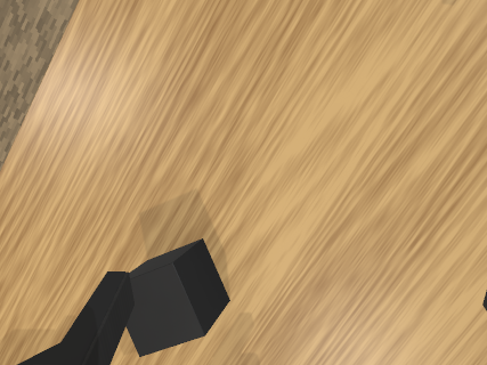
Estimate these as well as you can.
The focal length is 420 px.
(1) Determine, in the wrist camera frame, whether the TCP must shift up or down to point straight at the spot at pixel (471,298). Answer in JSON.
Solution: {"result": "down"}
(2) how far forward must the claw go to be level with the block at pixel (175,298)
(Unit: m) Answer in JSON.
Solution: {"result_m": 0.095}
(3) How far does the hand need to go straight ahead to be even with the spot at pixel (228,164) (m)? Answer in JSON.
Solution: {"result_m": 0.158}
